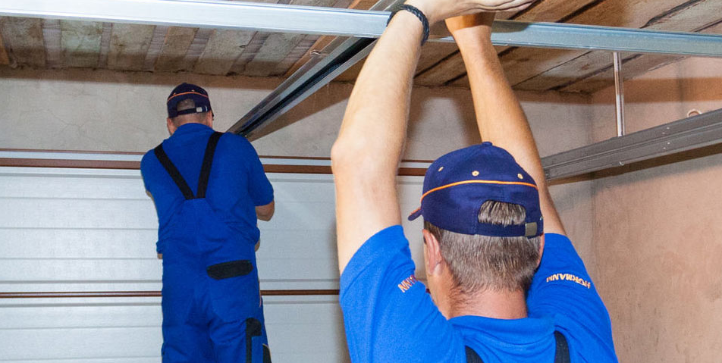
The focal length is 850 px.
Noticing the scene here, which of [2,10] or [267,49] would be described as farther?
[267,49]

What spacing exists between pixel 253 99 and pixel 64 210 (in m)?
1.22

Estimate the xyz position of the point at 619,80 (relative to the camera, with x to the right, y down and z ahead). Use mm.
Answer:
(1290, -501, 4230)

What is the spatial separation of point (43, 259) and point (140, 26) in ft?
4.61

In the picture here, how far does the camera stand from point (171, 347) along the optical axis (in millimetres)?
3928

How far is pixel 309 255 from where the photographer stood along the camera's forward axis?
4.84 metres

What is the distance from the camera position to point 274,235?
4.80 m

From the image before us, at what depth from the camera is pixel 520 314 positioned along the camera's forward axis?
1496mm

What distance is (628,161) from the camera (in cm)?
421

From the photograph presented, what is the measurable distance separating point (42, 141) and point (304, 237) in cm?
151

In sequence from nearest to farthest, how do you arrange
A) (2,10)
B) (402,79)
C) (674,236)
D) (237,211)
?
(402,79) < (2,10) < (237,211) < (674,236)

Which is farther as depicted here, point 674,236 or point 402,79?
point 674,236

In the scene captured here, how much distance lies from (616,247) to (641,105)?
34.1 inches

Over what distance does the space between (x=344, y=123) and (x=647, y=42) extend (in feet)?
3.99

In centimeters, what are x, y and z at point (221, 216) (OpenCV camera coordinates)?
(-63, 16, 384)

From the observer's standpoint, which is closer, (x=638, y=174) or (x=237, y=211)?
(x=237, y=211)

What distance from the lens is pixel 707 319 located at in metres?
4.34

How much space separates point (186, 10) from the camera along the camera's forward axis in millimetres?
1953

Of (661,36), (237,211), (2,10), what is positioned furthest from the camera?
(237,211)

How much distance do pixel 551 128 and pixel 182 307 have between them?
2.73m

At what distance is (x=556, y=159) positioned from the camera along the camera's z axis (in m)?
4.80

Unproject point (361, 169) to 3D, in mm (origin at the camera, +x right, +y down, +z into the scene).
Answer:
(1, -18, 1317)

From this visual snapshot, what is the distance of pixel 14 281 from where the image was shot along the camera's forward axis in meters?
4.45
